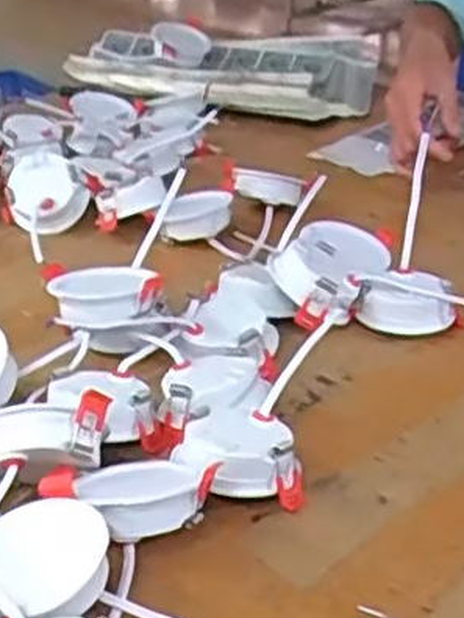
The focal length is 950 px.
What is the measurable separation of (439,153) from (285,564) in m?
0.516

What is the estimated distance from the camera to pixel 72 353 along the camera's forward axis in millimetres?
629

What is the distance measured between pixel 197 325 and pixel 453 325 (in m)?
0.190

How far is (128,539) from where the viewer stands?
0.457 meters

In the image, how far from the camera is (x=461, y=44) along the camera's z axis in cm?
114.8

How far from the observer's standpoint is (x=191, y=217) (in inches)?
31.65

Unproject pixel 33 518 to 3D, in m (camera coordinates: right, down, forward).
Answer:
(-0.096, 0.102, 0.449)

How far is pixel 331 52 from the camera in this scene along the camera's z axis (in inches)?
46.95

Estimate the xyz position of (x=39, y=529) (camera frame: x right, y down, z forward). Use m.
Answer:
(-0.092, 0.106, 0.444)

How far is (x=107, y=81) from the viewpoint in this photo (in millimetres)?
1138

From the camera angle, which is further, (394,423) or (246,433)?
(394,423)

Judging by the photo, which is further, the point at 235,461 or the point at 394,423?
the point at 394,423

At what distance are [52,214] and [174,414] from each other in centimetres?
30.6

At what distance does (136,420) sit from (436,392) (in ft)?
0.667

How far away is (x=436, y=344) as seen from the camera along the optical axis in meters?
0.672

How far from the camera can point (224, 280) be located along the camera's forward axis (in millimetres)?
699

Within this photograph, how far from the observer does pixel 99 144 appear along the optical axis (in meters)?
0.966

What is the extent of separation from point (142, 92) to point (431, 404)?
2.106 ft

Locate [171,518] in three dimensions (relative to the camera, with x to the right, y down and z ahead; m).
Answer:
(-0.030, 0.105, 0.462)

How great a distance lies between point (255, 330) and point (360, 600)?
0.226 metres
